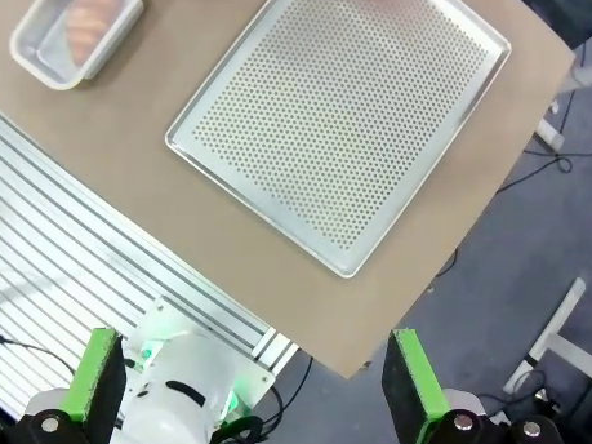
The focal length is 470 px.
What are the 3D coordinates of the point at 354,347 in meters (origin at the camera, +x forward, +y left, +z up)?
(0.629, -0.082, -0.173)

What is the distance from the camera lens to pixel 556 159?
1523 mm

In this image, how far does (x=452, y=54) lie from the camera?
0.596 m

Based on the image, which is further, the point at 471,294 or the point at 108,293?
the point at 471,294

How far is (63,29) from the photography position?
56.5 centimetres

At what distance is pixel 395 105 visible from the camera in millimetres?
599

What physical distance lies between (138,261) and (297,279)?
0.950 feet

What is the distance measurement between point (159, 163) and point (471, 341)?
136.9 centimetres

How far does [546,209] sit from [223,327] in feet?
4.304

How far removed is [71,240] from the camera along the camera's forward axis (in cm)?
73.4

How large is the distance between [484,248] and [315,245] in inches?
44.45

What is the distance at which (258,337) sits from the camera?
758mm

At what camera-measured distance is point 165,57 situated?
22.89 inches

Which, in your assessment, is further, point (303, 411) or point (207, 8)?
point (303, 411)

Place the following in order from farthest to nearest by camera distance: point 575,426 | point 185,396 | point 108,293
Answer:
point 575,426 → point 108,293 → point 185,396

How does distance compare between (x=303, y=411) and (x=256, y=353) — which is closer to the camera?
(x=256, y=353)

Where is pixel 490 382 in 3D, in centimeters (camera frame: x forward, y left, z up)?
(159.0, -73.9, -60.3)

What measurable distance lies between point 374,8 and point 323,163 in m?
0.226

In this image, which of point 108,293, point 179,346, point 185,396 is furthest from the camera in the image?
point 108,293

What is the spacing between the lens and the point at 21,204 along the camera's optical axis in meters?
0.725

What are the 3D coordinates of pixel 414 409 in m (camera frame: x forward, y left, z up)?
(0.108, -0.030, -0.047)

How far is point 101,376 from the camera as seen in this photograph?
0.351 feet

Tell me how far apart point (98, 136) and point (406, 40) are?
43.9 centimetres
